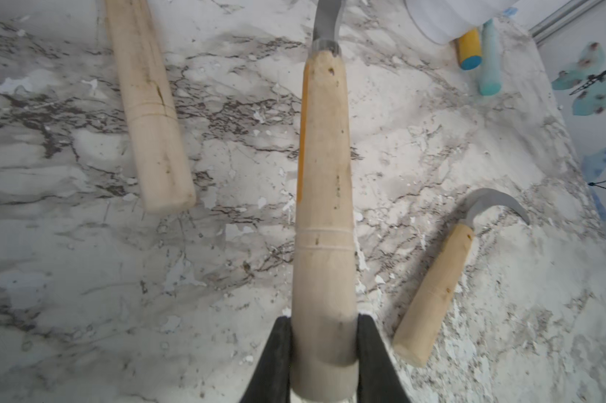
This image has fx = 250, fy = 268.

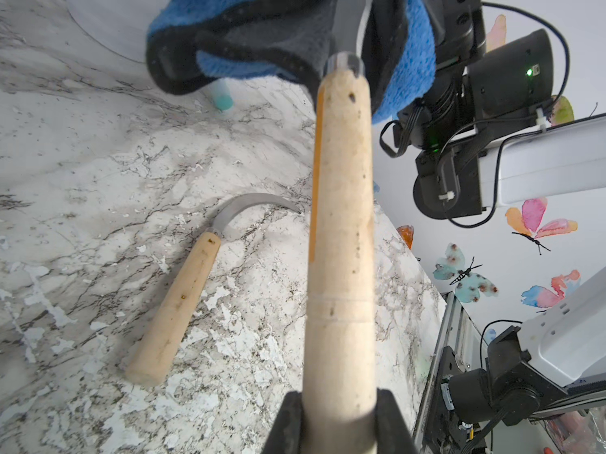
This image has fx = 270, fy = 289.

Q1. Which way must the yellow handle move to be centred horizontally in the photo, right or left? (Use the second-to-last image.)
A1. left

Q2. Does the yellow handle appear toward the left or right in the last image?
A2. left

